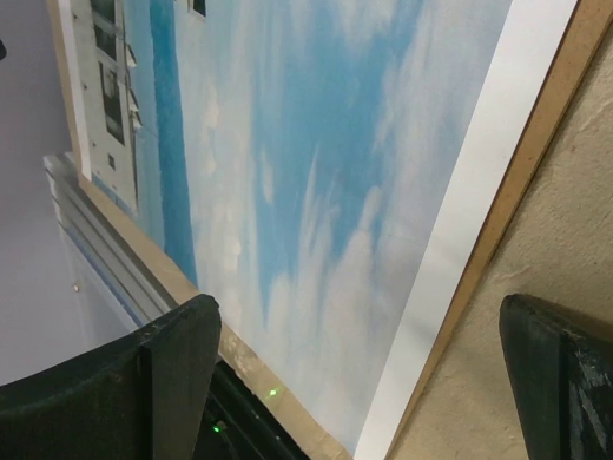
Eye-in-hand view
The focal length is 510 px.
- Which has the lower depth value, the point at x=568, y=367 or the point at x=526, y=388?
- the point at x=568, y=367
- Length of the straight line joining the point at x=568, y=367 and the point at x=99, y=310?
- 49.5 centimetres
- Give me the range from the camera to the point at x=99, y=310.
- 51.8 centimetres
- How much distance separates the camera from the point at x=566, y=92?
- 10.7 centimetres
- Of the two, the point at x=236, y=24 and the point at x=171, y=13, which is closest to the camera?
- the point at x=236, y=24
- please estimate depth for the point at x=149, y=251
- 36.5 centimetres
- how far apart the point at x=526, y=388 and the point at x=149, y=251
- 29.3 centimetres
